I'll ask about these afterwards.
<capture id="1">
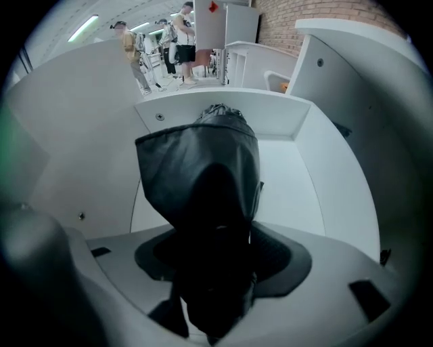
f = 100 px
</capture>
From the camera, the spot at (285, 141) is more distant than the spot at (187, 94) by 60 mm.
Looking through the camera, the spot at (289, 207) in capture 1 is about 120 mm away.
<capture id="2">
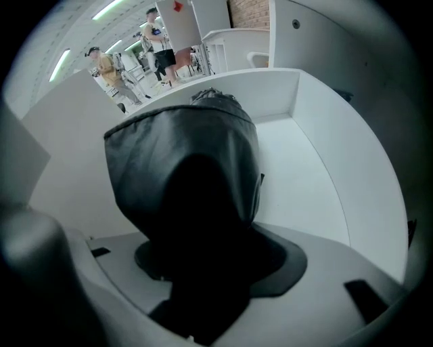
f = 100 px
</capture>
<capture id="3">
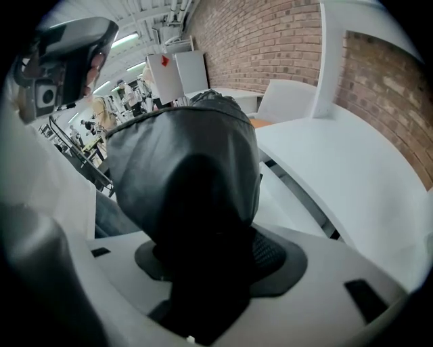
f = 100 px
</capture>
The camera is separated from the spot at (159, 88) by 1235 mm.
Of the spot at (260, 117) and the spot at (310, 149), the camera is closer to the spot at (310, 149).
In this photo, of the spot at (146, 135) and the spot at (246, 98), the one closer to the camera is the spot at (146, 135).
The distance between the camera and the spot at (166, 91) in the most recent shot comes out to 1338 mm.
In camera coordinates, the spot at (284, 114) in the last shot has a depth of 601 mm.
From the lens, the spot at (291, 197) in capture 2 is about 103 mm away.
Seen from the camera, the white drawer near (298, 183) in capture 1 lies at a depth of 135 mm.
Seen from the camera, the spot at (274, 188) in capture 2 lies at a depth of 111 mm.
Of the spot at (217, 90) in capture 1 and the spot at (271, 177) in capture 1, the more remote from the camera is the spot at (271, 177) in capture 1.
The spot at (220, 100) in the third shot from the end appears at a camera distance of 123 mm.
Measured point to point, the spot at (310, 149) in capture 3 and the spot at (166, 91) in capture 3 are 2051 mm apart.
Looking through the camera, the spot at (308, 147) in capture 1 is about 138 mm away.
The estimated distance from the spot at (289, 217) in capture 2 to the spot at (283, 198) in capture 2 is 23 mm.
